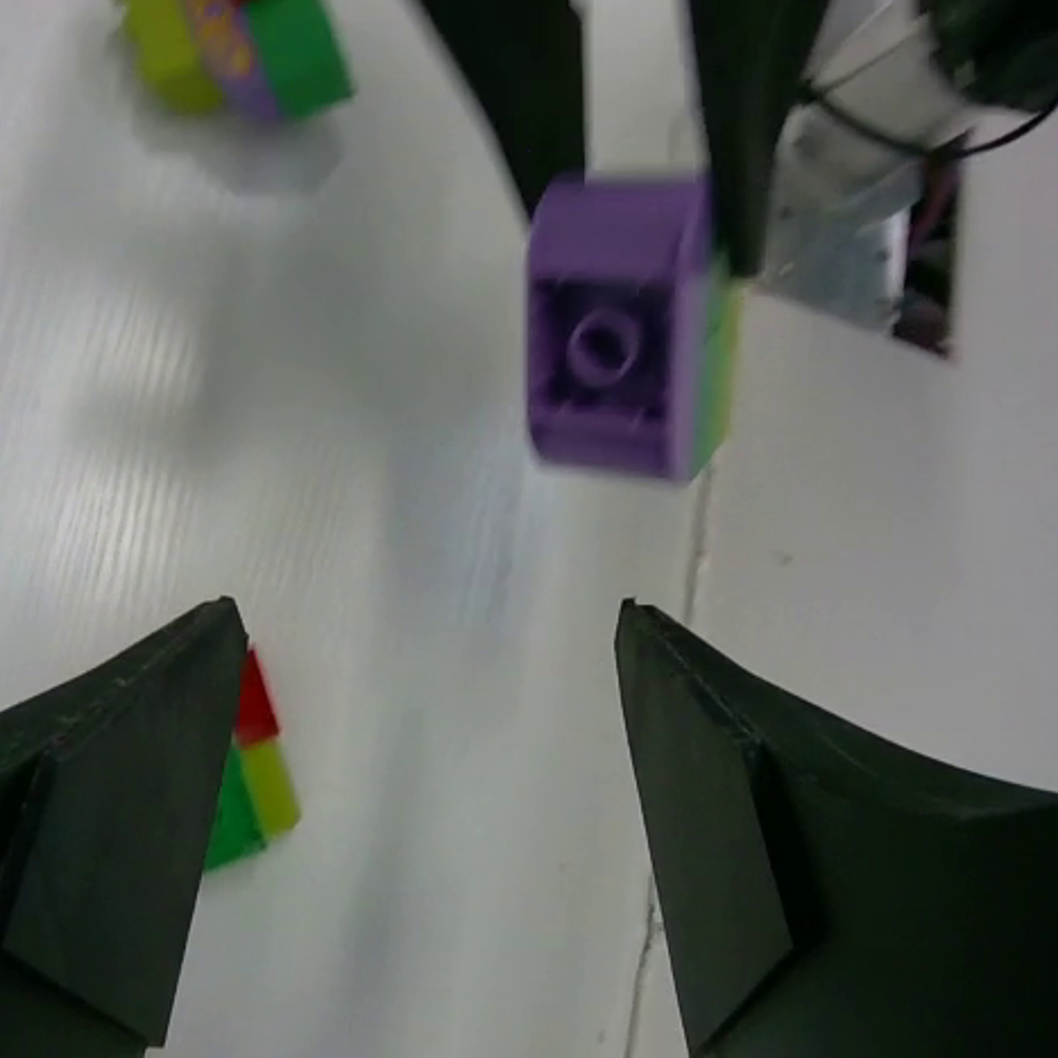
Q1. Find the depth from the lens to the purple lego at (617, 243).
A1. 16.8 cm

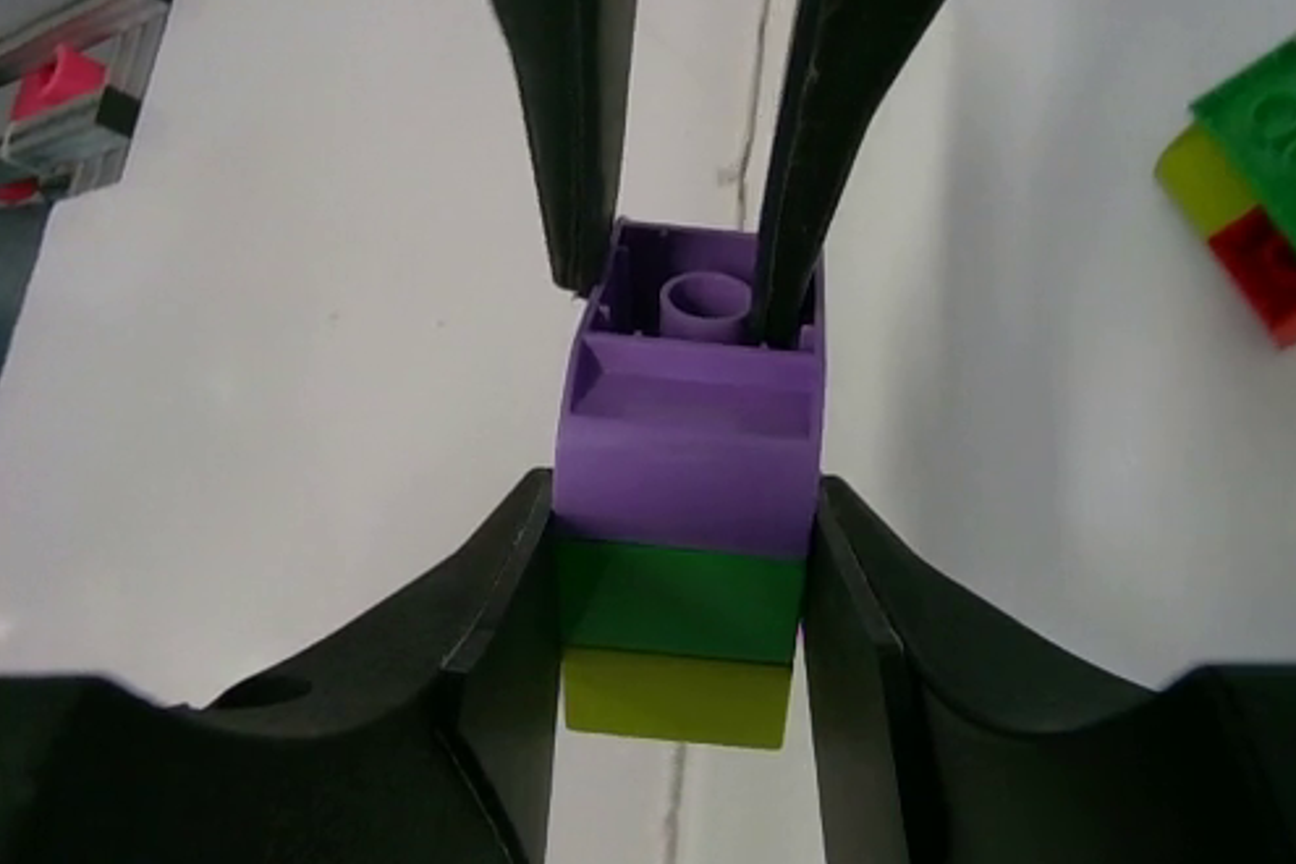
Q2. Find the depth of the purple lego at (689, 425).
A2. 12.2 cm

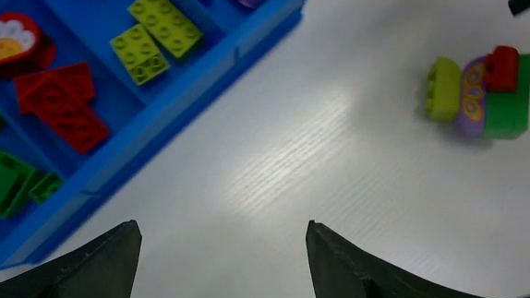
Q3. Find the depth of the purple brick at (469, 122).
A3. 29.9 cm

